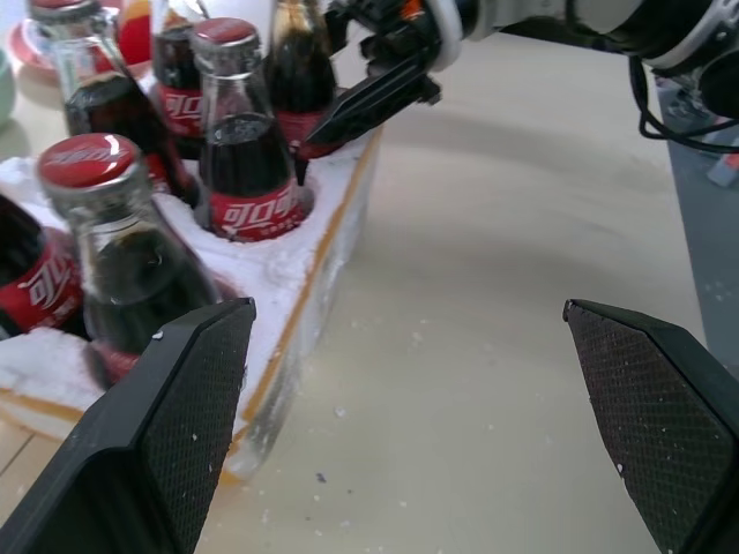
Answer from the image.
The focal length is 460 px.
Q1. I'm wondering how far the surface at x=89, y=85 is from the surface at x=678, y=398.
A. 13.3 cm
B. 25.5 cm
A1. B

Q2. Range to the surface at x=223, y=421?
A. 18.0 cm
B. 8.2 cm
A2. B

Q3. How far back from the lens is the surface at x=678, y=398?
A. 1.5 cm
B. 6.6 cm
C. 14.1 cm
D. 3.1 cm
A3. B

